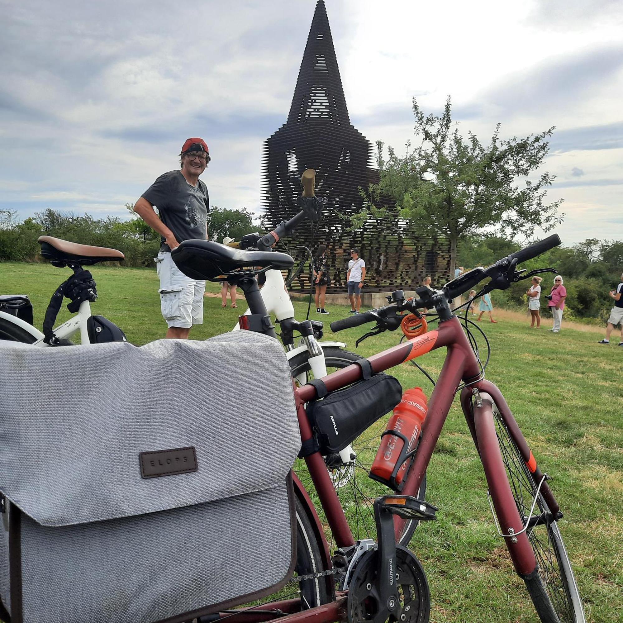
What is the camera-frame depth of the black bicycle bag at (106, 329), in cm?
271.1
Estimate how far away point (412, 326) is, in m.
1.923
